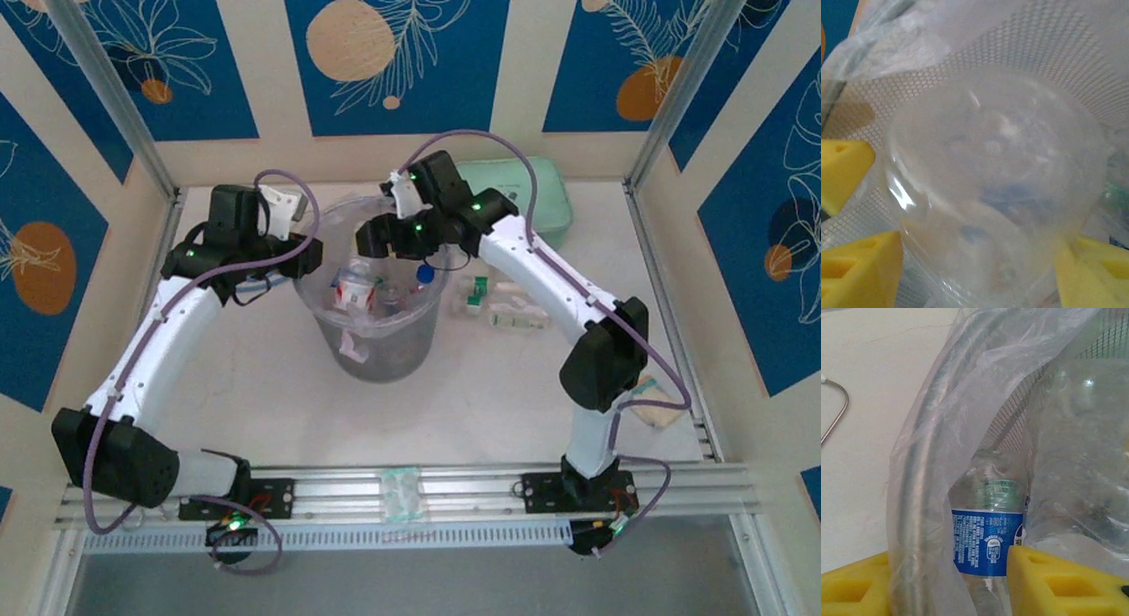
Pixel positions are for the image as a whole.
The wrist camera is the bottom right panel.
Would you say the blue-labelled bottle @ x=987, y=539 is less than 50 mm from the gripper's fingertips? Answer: No.
